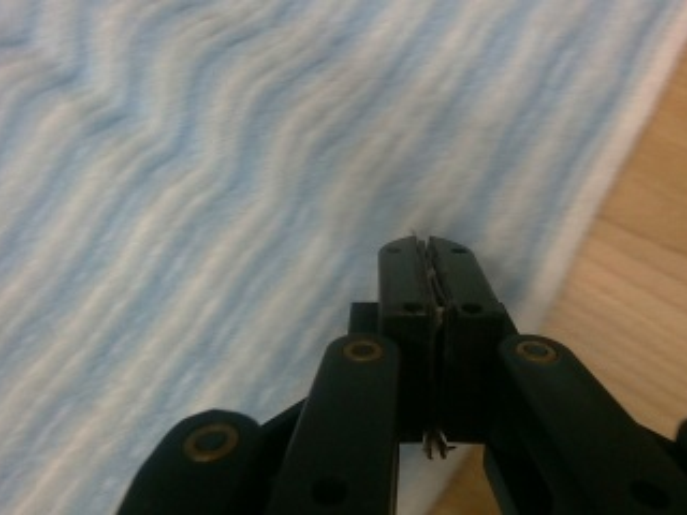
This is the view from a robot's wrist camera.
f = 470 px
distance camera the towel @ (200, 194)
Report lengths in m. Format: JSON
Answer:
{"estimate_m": 0.130}
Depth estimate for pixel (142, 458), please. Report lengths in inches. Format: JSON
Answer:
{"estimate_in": 4.4}
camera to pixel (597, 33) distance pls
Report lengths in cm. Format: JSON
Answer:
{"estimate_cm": 13.6}
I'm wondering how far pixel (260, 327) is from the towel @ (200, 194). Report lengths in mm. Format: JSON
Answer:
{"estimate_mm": 40}
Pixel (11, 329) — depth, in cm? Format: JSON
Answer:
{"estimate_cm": 12.5}
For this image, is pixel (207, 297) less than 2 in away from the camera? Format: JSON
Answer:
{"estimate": false}
